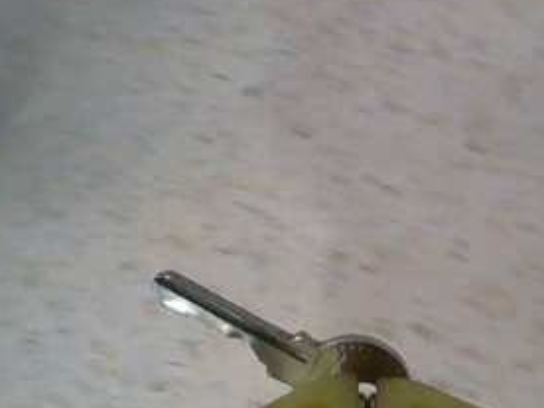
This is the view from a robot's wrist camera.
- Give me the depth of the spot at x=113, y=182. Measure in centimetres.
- 26.5 centimetres
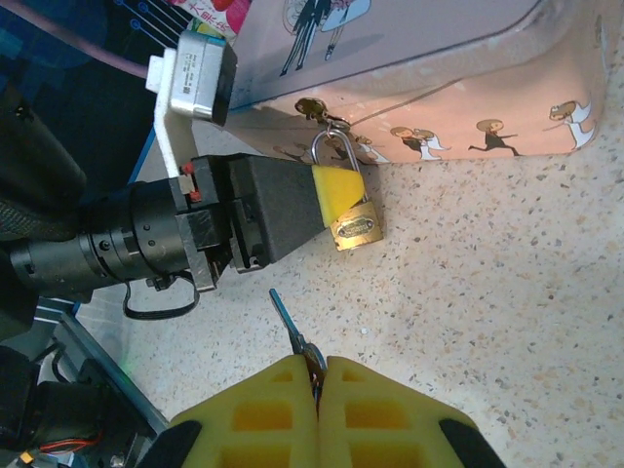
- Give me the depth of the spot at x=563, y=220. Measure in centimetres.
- 17.5 centimetres
